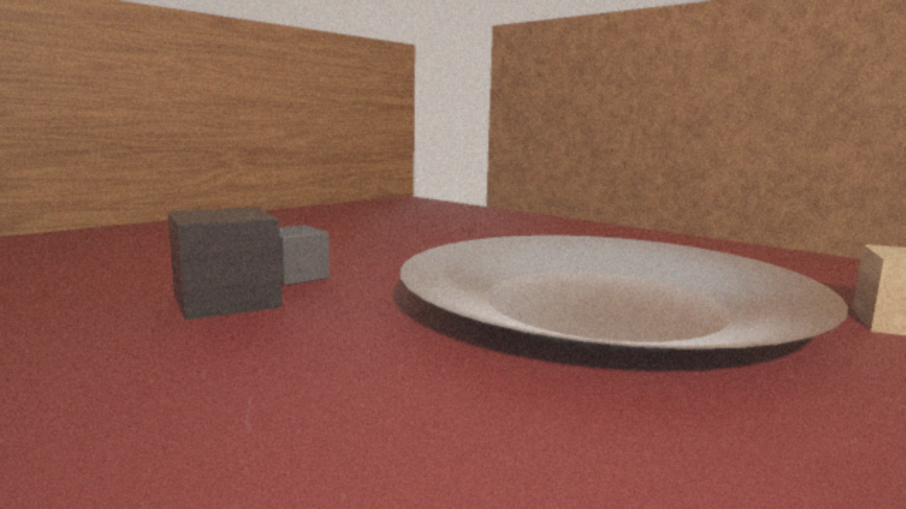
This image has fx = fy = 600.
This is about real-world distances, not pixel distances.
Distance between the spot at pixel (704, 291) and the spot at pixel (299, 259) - 27.9 centimeters
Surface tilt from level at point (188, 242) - 90°
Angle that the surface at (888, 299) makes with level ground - 90°
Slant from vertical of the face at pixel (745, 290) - 71°
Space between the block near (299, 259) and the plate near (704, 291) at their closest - 6.4 centimeters
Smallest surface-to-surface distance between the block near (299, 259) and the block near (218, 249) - 1.2 centimeters
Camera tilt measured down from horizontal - 12°
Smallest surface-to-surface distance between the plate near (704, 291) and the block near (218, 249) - 7.2 centimeters
